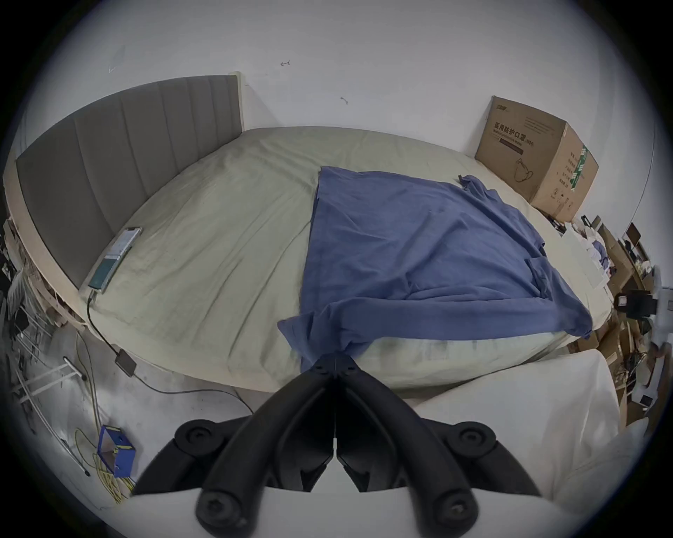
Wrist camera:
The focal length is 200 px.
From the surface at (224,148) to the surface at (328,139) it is 440 mm.
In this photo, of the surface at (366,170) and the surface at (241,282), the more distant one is the surface at (366,170).
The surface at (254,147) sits 600 mm from the camera.
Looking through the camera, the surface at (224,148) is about 640 mm away.
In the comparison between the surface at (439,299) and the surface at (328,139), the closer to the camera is the surface at (439,299).
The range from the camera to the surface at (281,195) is 368 mm.
